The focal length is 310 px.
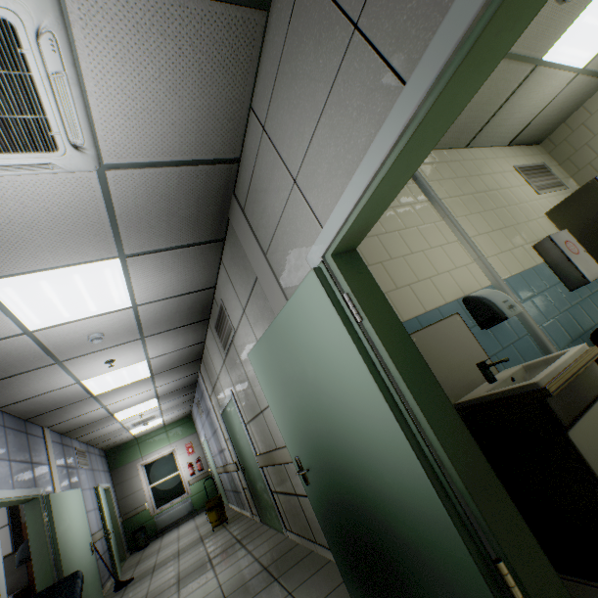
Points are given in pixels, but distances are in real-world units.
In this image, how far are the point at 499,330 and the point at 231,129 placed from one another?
2598mm

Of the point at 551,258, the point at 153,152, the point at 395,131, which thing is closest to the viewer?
the point at 395,131

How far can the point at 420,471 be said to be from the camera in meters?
1.49

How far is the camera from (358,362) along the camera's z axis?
1.69 meters

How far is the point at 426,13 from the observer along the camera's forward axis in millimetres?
1043

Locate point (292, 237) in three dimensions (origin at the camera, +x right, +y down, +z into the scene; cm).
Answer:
(-5, -42, 216)

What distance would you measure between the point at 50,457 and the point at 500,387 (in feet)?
24.2

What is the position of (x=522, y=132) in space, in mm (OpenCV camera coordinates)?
(3037, -2261, 4260)

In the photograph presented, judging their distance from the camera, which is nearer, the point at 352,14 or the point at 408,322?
the point at 352,14

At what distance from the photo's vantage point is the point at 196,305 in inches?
173

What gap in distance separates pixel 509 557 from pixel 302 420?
135 centimetres

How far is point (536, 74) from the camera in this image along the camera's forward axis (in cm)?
329

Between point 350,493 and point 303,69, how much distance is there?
249 centimetres

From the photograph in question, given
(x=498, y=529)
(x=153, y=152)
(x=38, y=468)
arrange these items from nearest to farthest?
(x=498, y=529) → (x=153, y=152) → (x=38, y=468)

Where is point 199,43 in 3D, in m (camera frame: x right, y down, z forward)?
(-0.54, -1.38, 1.71)

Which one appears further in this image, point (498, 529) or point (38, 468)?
point (38, 468)

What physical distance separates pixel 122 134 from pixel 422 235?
7.92 ft

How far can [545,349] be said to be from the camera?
101 inches

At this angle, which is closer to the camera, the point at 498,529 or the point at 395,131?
the point at 395,131

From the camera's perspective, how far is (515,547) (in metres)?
1.35

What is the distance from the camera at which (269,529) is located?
5.14 meters

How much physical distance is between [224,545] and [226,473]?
2657mm

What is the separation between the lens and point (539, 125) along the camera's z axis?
432 centimetres
